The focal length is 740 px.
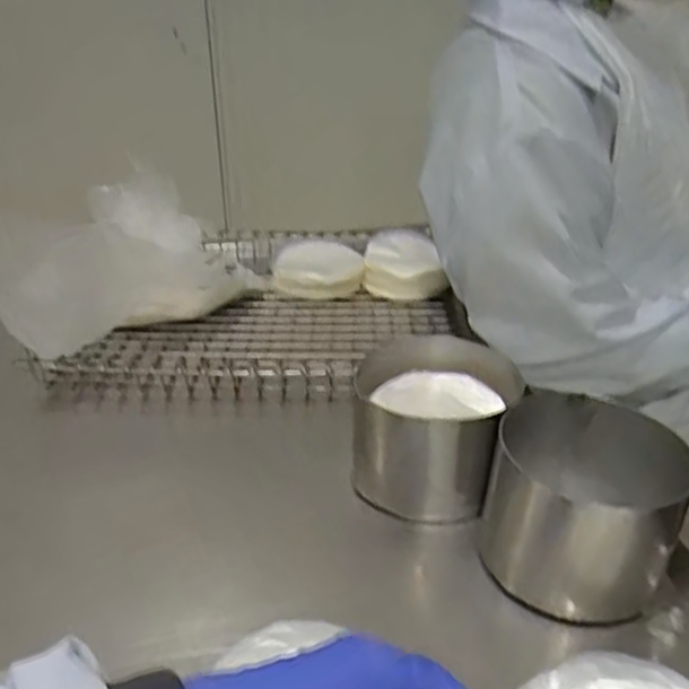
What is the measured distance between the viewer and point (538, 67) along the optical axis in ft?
2.31

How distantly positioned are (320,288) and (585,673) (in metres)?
0.65

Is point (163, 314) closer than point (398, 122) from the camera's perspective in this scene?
Yes

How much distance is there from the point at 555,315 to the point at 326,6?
1.514ft

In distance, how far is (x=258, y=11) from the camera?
0.75 meters

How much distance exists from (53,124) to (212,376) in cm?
30.3

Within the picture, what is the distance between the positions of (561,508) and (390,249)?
61.7cm

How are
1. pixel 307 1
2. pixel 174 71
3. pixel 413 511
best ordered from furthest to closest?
1. pixel 307 1
2. pixel 174 71
3. pixel 413 511

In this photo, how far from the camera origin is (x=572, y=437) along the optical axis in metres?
0.63

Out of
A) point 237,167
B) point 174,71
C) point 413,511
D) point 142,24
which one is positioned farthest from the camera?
point 237,167

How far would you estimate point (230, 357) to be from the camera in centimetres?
87.5

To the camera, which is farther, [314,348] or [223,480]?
[314,348]

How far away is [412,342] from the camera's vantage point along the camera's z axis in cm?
69.1

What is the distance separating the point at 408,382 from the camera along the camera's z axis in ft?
2.25

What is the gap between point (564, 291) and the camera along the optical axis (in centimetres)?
72.0

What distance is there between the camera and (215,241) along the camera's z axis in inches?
44.98

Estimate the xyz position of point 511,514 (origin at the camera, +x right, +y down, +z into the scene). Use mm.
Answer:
(124, 127, 550)

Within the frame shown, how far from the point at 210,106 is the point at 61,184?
0.19 meters

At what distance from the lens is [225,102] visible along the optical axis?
867mm

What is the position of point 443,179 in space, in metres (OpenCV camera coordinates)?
(0.104, -0.174, 0.783)

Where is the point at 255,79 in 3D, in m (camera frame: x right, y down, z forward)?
(-0.105, -0.314, 0.881)

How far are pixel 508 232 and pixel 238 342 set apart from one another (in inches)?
13.97
